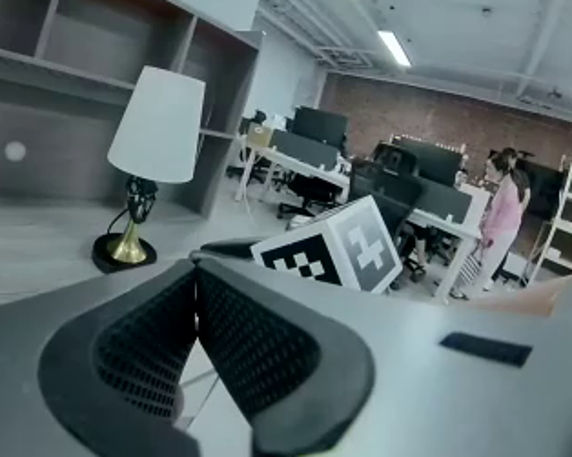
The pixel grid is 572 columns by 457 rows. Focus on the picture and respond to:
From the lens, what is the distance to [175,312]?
3.89 inches

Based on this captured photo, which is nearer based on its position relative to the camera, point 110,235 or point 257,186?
point 110,235

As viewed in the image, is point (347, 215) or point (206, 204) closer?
point (347, 215)

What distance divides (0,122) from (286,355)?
0.685m

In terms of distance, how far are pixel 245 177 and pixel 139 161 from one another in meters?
3.055

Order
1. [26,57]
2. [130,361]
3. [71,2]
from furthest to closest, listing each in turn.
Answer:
[71,2], [26,57], [130,361]

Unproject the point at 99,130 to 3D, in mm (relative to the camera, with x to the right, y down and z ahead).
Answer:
(-460, -225, 547)

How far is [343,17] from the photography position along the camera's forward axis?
341.4 cm

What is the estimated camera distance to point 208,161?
0.825 metres

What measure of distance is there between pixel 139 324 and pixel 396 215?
2100 millimetres

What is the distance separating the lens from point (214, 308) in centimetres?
10.7

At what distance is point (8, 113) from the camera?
351 millimetres

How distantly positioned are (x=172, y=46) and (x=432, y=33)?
4.431 m

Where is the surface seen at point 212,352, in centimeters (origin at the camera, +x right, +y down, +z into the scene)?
(-2.7, 5.1, 11.2)

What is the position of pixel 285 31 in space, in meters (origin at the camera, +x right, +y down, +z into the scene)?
(0.187, -3.347, 4.064)

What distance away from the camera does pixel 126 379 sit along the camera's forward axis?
7.3 cm

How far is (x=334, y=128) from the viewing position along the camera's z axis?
9.445 feet

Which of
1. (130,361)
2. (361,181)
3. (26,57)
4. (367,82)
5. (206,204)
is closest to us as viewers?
(130,361)

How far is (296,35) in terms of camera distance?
407.5 cm

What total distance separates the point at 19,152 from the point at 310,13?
430.1cm

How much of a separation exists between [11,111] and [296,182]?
3.195 m

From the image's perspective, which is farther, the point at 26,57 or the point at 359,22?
the point at 359,22

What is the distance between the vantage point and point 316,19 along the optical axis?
3.484 m
